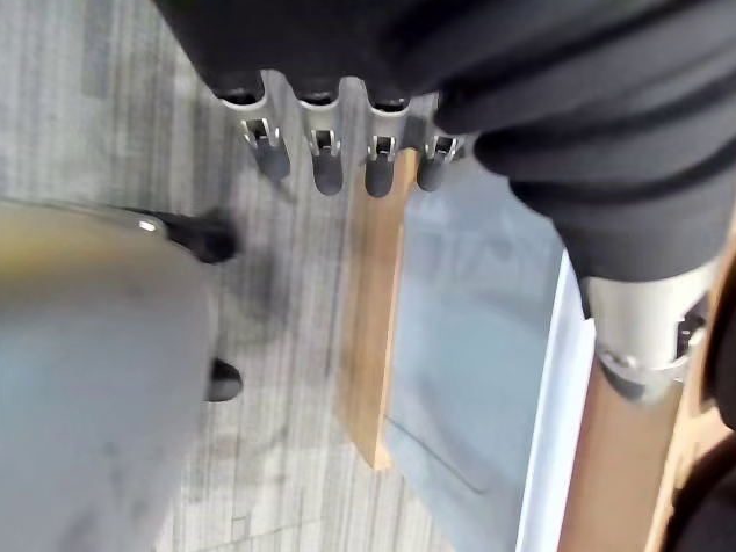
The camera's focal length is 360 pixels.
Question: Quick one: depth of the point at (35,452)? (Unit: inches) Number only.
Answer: 4.9

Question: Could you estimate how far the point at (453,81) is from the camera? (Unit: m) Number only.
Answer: 0.062

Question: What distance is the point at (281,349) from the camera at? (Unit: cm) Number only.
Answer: 62.3

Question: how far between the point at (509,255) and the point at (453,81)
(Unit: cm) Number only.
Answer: 34.5

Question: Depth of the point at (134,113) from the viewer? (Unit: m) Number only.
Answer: 0.514

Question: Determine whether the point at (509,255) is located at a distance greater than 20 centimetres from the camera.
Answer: Yes

